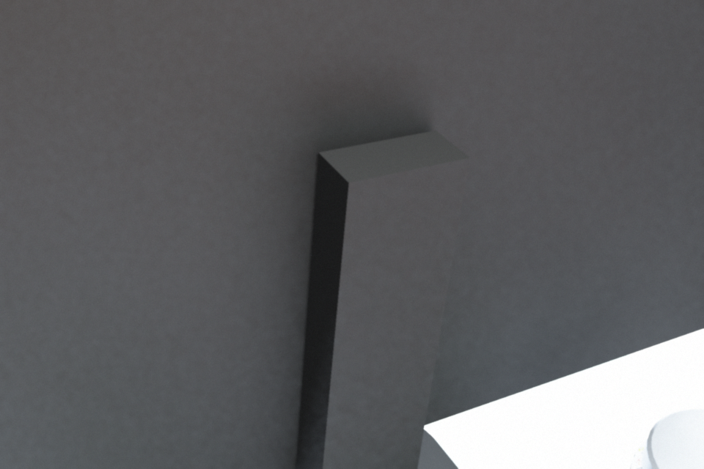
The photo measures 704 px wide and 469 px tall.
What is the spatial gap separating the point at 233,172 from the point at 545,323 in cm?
22.3

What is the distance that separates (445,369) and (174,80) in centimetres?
23.0

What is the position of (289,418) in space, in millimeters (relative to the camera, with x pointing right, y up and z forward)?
(-29, -86, 453)

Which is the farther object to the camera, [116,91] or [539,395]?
[539,395]

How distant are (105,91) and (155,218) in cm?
5.6

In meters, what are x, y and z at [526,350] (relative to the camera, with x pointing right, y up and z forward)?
(0.094, -0.063, 0.519)

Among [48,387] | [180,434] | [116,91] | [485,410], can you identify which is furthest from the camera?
[485,410]

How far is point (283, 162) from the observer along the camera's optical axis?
1.223 ft

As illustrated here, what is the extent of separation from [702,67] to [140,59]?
0.282 m

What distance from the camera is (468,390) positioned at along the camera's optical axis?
0.512 meters

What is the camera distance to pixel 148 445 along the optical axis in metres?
0.417

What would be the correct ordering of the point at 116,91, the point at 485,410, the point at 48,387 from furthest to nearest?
the point at 485,410 > the point at 48,387 > the point at 116,91

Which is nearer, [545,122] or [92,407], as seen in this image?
[92,407]

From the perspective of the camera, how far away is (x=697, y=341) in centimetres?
75.4

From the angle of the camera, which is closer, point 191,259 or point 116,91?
point 116,91

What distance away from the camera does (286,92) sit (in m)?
0.356

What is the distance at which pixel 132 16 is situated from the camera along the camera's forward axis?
1.023 feet

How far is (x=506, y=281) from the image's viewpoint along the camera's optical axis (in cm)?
47.9

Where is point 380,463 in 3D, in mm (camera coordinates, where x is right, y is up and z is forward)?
(14, -110, 462)

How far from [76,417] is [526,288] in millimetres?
229

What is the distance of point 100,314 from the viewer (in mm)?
368

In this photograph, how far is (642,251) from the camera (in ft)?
1.719

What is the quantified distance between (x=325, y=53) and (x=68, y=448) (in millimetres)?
192
